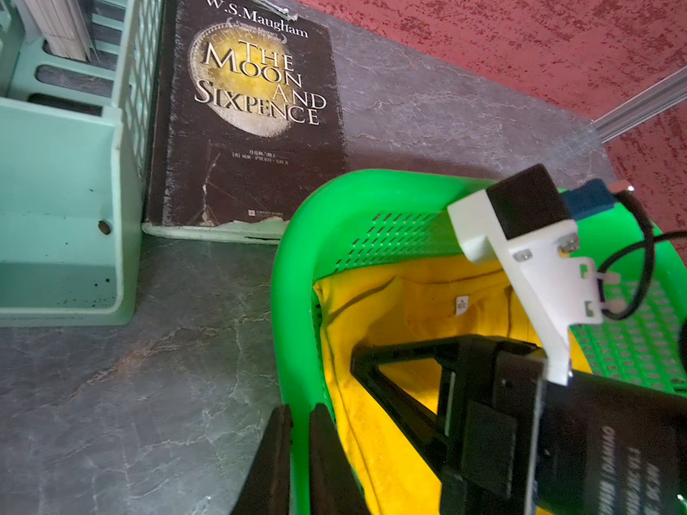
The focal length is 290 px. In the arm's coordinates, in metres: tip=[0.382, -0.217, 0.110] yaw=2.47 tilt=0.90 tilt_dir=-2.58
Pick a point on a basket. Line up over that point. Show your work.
Basket: pixel (376, 219)
Spot straight below the gripper: (239, 396)
Gap right in the picture ≈ 0.046 m
Gap up in the picture ≈ 0.083 m
Picture right, in the arm's axes = (cos(yaw), sin(yaw)) = (cos(2.47), sin(2.47)) = (-0.783, 0.622)
Picture up, in the arm's axes = (-sin(yaw), cos(yaw)) = (-0.622, -0.783)
Move = gap right · picture right + gap up · picture up = 0.046 · (-0.783, 0.622) + 0.083 · (-0.622, -0.783) = (-0.088, -0.036) m
Goal = tip + move = (0.382, -0.217) + (-0.088, -0.036) = (0.294, -0.253) m
Distance to move = √((-0.088)² + (-0.036)²) = 0.095 m
Lined up before the move (within 0.02 m)? 0.095 ≥ 0.02, so no
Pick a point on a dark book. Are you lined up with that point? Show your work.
Dark book: pixel (250, 140)
Spot straight below the gripper: (239, 396)
Gap right in the picture ≈ -0.008 m (measured parallel to the ground, though from here the point appears right of the landing spot)
Gap up in the picture ≈ 0.170 m
Picture right, in the arm's axes = (cos(yaw), sin(yaw)) = (cos(2.47), sin(2.47)) = (-0.783, 0.622)
Picture up, in the arm's axes = (-sin(yaw), cos(yaw)) = (-0.622, -0.783)
Move = gap right · picture right + gap up · picture up = -0.008 · (-0.783, 0.622) + 0.170 · (-0.622, -0.783) = (-0.099, -0.138) m
Goal = tip + move = (0.382, -0.217) + (-0.099, -0.138) = (0.283, -0.355) m
Distance to move = √((-0.099)² + (-0.138)²) = 0.170 m
Lined up (within 0.02 m)? 0.170 ≥ 0.02, so no
